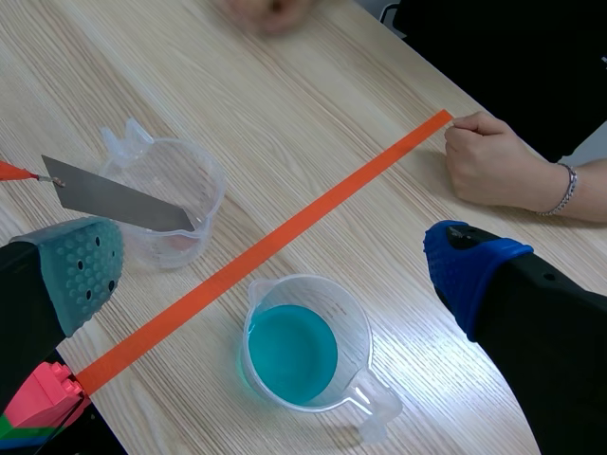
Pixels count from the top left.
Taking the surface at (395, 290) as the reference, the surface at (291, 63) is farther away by 4.7 in.
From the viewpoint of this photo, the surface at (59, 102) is 15.7 in away.
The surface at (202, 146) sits 16.3 in from the camera.
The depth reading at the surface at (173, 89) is 17.4 in.
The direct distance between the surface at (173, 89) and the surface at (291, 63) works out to 6.4 in.
